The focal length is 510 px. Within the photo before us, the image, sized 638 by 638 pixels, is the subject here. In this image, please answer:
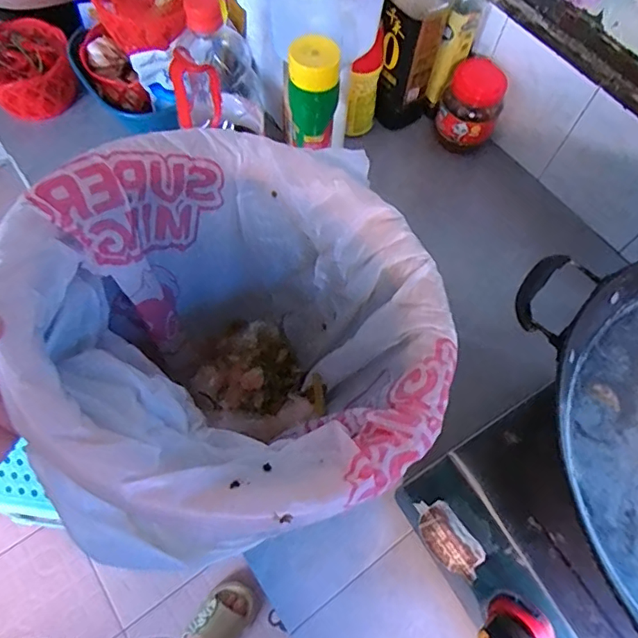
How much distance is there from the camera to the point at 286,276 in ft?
1.513

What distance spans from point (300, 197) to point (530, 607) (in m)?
0.383

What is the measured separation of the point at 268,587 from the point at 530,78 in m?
0.672

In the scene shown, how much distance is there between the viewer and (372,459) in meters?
0.276

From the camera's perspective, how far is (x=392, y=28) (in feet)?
2.046

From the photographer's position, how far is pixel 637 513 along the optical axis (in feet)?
1.192

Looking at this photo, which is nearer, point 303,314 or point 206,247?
point 206,247

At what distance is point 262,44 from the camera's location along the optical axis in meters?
0.659

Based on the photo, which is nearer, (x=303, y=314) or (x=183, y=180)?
(x=183, y=180)

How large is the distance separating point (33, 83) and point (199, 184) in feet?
1.477

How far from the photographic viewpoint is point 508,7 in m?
0.625

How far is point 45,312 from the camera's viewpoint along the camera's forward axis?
11.09 inches

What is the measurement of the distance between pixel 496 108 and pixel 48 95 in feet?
1.964

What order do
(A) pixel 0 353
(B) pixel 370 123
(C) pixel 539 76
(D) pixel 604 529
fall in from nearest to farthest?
1. (A) pixel 0 353
2. (D) pixel 604 529
3. (C) pixel 539 76
4. (B) pixel 370 123

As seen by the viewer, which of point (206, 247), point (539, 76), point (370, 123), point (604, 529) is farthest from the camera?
point (370, 123)

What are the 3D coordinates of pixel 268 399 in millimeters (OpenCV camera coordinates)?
(-48, 76, 484)

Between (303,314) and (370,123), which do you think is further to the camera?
(370,123)

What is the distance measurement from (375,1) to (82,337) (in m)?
0.469

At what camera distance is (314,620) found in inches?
19.42

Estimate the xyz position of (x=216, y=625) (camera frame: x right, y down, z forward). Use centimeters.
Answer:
(-20.9, 62.8, 107.2)

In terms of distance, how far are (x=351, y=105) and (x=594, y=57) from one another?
0.975 ft

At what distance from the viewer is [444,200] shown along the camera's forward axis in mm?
714

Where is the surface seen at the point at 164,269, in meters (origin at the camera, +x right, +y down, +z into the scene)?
(-0.125, -0.040, 0.415)
